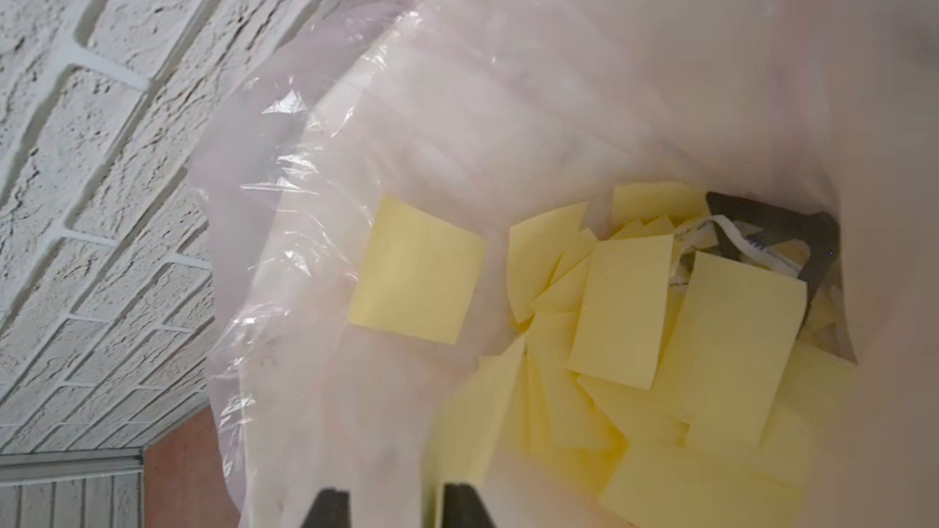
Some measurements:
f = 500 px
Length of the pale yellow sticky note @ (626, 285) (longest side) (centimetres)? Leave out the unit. 7.6
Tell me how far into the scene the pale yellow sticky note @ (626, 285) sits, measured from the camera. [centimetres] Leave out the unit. 28.0
